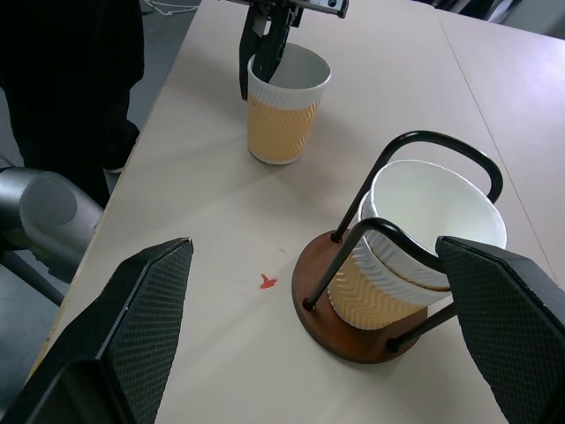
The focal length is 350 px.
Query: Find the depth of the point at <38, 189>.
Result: 14.9 in
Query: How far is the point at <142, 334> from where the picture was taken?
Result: 2.7 in
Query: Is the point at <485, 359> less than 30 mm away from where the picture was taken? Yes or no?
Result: no
